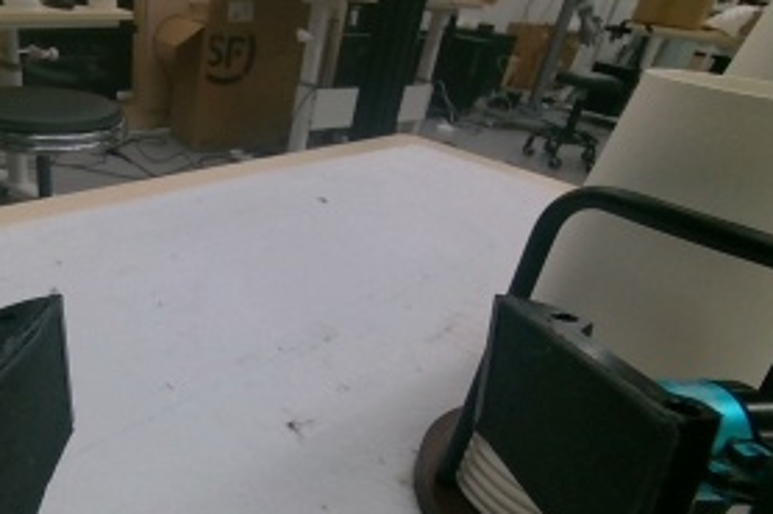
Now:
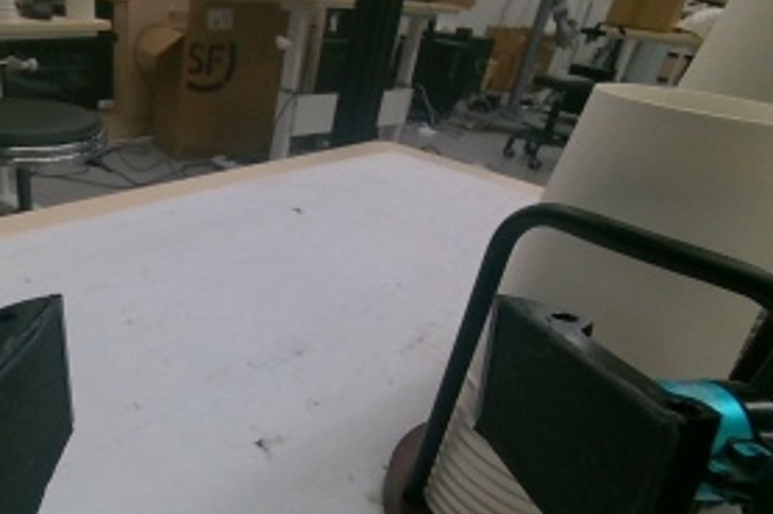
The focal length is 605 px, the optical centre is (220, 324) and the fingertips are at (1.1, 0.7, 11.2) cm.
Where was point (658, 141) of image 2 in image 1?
[712, 124]
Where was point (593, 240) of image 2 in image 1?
[641, 221]
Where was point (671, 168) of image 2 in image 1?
[724, 151]
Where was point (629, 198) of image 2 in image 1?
[678, 182]
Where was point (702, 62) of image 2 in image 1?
[747, 53]
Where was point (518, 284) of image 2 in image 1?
[560, 269]
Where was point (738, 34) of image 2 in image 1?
out of view
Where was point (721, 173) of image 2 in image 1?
out of view
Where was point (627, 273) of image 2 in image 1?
[673, 256]
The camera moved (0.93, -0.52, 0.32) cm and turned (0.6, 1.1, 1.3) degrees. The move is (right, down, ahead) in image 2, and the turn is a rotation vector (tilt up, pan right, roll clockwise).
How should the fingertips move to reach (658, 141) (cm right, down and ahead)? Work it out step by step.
Match in image 1: (712, 124)
Lens distortion: small
With the camera's turn undone = (712, 124) rotated by (-0.6, -1.1, -1.3) degrees = (687, 123)
Parallax in x = 687 - 658 = 29 px
Pixels from centre = 687 - 220 = 467 px
Depth = (focal length × move right - pixels from centre × move ahead) / parallax = (605 × 0.93 - 467 × 0.32) / 29 = (562.65 - 149.44) / 29 = 413.21 / 29 = 14.2 cm
Right of the camera ≈ 10.4 cm
Down from the camera ≈ -4.4 cm
Offset = (right, down, depth) - fingertips = (10.4, -4.4, 14.2) - (1.1, 0.7, 11.2) = (9.3, -5.1, 3.0) cm
Is that point where the fingertips would close? no
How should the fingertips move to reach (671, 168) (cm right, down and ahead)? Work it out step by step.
Match in image 1: (724, 151)
Lens distortion: small
With the camera's turn undone = (724, 151) rotated by (-0.6, -1.1, -1.3) degrees = (699, 149)
Parallax in x = 699 - 671 = 28 px
Pixels from centre = 699 - 220 = 479 px
Depth = (focal length × move right - pixels from centre × move ahead) / parallax = (605 × 0.93 - 479 × 0.32) / 28 = (562.65 - 153.28) / 28 = 409.37 / 28 = 14.6 cm
Right of the camera = (x - centre x) × depth / focal length = (671 - 220) × 14.6 / 605 = 10.9 cm
Down from the camera = (y - centre y) × depth / focal length = (168 - 324) × 14.6 / 605 = -3.8 cm
Offset = (right, down, depth) - fingertips = (10.9, -3.8, 14.6) - (1.1, 0.7, 11.2) = (9.8, -4.5, 3.4) cm
Is that point where the fingertips would close? no
